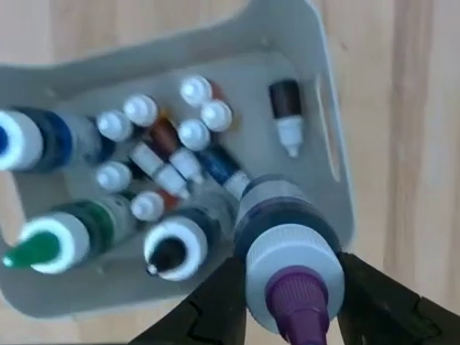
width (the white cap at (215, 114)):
0.8 inches
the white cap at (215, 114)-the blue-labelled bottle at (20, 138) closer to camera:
the blue-labelled bottle
